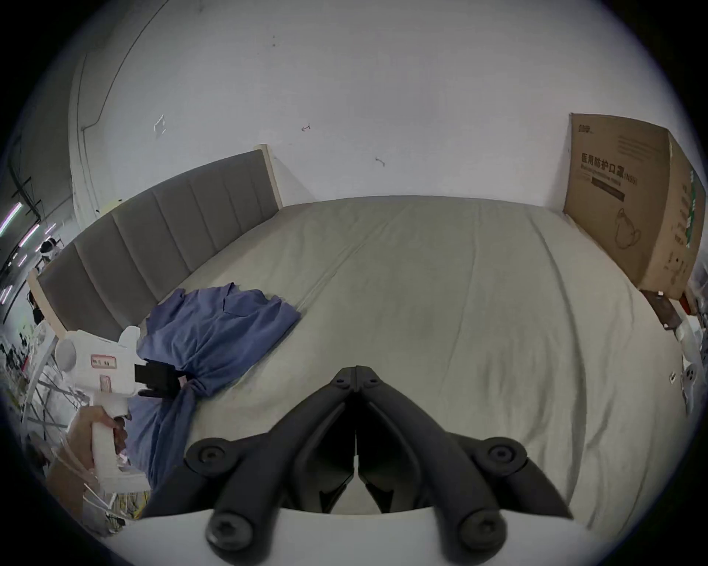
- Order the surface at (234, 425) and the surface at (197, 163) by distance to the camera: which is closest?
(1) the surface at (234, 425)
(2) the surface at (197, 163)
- 1
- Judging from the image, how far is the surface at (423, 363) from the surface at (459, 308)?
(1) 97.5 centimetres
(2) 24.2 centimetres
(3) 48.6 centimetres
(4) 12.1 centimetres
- 4
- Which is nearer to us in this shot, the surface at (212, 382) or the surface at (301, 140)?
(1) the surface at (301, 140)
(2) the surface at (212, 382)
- 2
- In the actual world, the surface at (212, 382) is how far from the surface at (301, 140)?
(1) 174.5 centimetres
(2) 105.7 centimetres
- 2
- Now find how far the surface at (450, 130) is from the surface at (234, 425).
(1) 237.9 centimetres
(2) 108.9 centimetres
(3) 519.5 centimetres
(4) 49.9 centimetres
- 2
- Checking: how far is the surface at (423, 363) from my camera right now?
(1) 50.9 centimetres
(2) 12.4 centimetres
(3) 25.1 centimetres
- 3
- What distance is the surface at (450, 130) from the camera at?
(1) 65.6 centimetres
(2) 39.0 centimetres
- 1
